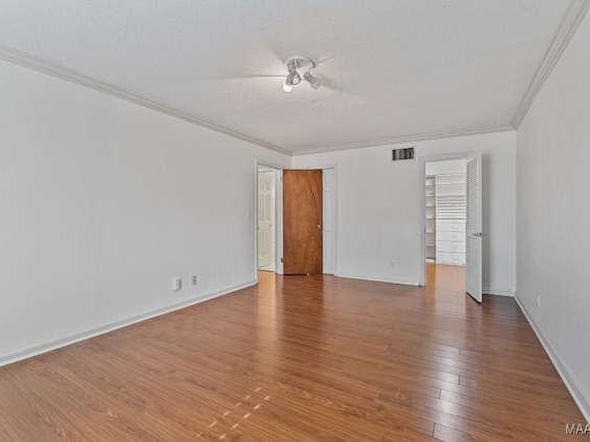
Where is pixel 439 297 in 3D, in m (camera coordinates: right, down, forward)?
(2.01, 1.07, 4.21)

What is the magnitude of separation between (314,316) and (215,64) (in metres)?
2.72

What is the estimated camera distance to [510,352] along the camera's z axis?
8.22ft

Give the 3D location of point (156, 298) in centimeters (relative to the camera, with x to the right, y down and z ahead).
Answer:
(-159, 89, 353)

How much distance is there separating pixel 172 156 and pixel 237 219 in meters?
1.40

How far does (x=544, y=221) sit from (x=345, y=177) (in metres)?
3.32

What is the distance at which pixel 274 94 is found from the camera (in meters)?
3.20

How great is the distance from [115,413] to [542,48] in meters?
3.83

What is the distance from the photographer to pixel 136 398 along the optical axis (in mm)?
1958

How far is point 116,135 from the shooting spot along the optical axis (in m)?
3.14

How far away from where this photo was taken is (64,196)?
8.99 feet

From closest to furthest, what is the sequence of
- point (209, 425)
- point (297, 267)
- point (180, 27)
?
point (209, 425), point (180, 27), point (297, 267)

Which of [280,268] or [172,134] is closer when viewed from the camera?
[172,134]

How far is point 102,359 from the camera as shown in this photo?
247cm

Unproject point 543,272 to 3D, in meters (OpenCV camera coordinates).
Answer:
(2.21, 0.46, 2.66)

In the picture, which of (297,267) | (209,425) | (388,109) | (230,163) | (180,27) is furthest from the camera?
(297,267)

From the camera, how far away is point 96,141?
2.97m

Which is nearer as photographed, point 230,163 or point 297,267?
point 230,163

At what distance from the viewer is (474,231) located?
4129 millimetres

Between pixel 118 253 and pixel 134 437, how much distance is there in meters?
1.99

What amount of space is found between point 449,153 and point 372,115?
1.61 metres

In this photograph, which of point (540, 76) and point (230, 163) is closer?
point (540, 76)

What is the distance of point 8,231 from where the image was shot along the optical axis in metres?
2.42
